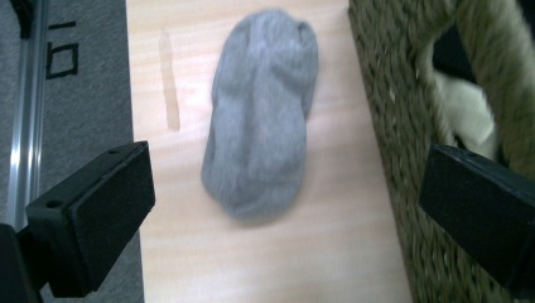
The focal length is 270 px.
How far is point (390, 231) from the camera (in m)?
0.188
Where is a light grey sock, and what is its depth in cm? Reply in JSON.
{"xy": [264, 81], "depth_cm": 20.1}
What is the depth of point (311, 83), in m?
0.210
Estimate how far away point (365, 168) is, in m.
0.198
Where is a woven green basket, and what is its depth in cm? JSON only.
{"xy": [398, 27], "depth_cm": 15.2}
